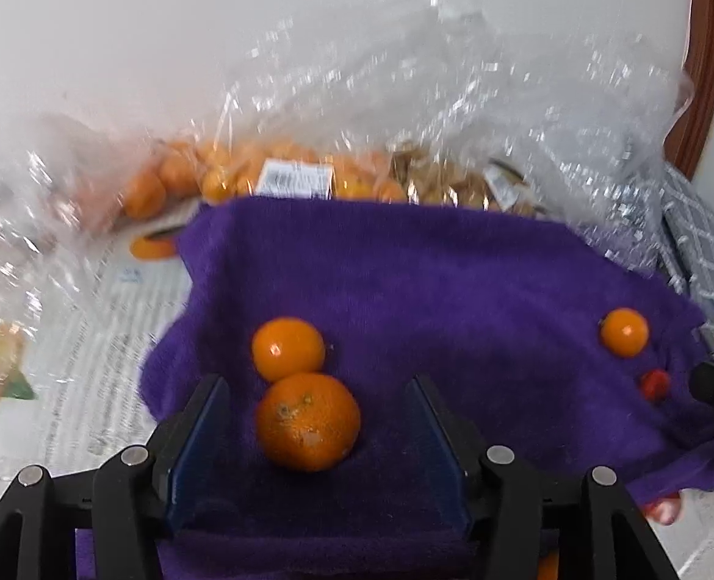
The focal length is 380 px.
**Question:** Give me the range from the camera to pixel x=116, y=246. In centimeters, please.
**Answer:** 23.4

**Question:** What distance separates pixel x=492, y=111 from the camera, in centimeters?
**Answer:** 27.8

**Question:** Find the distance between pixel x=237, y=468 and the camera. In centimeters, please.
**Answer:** 13.7

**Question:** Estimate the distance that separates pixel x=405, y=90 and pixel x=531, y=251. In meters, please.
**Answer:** 0.173

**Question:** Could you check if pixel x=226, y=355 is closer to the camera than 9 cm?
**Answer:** no

